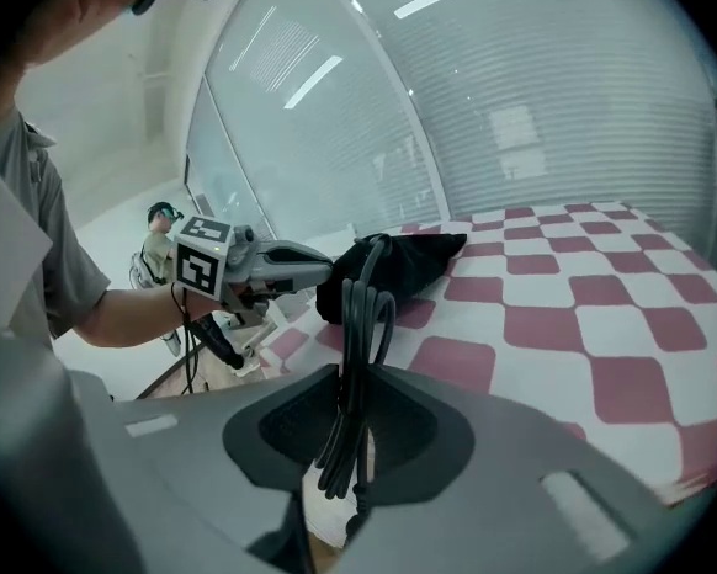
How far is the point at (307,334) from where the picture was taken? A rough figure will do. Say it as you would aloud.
thirty-two centimetres
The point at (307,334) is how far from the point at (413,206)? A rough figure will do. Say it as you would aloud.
fifty-five centimetres
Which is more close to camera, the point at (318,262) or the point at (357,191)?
the point at (318,262)
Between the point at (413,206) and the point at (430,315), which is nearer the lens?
the point at (430,315)
